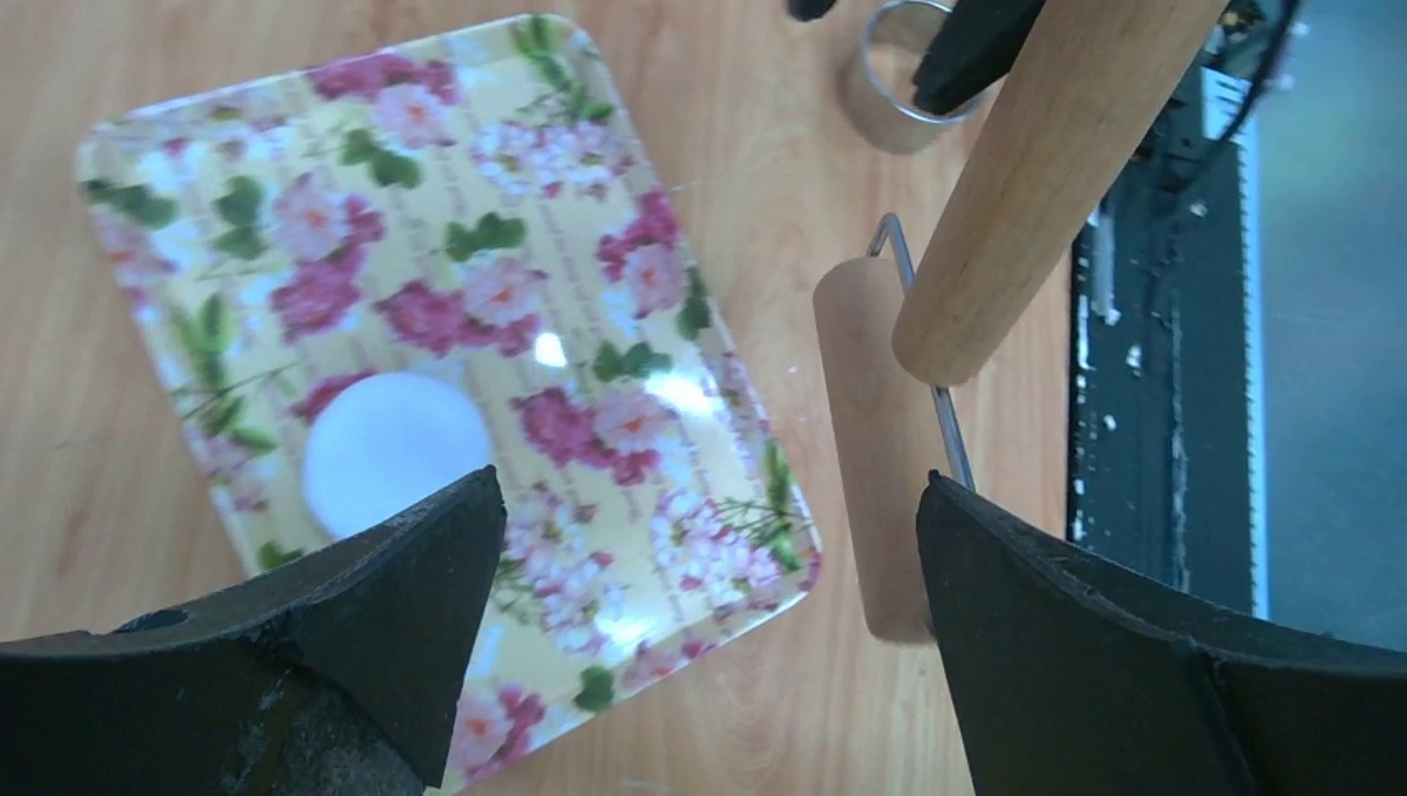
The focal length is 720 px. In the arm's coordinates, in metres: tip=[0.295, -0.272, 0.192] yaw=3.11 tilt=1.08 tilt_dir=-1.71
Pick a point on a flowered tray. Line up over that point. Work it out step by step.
Flowered tray: pixel (389, 211)
Spot straight below the gripper: (629, 511)
Gap right in the picture ≈ -0.110 m
Gap up in the picture ≈ 0.128 m
Picture right, in the arm's axes = (cos(yaw), sin(yaw)) = (cos(3.11), sin(3.11)) = (-1.000, 0.032)
Picture up, in the arm's axes = (-sin(yaw), cos(yaw)) = (-0.032, -1.000)
Move = gap right × picture right + gap up × picture up = -0.110 × (-1.000, 0.032) + 0.128 × (-0.032, -1.000) = (0.106, -0.132) m
Target = tip + move = (0.295, -0.272) + (0.106, -0.132) = (0.401, -0.404) m
Distance to move = √(0.106² + (-0.132)²) = 0.169 m
Already lined up (within 0.02 m)? 0.169 ≥ 0.02, so no
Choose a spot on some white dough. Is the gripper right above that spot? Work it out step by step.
White dough: pixel (397, 438)
Spot straight below the gripper: (629, 511)
Gap right in the picture ≈ -0.095 m
Gap up in the picture ≈ 0.026 m
Picture right, in the arm's axes = (cos(yaw), sin(yaw)) = (cos(3.11), sin(3.11)) = (-1.000, 0.032)
Picture up, in the arm's axes = (-sin(yaw), cos(yaw)) = (-0.032, -1.000)
Move = gap right × picture right + gap up × picture up = -0.095 × (-1.000, 0.032) + 0.026 × (-0.032, -1.000) = (0.094, -0.029) m
Target = tip + move = (0.295, -0.272) + (0.094, -0.029) = (0.389, -0.301) m
Distance to move = √(0.094² + (-0.029)²) = 0.098 m
Lined up (within 0.02 m)? 0.098 ≥ 0.02, so no
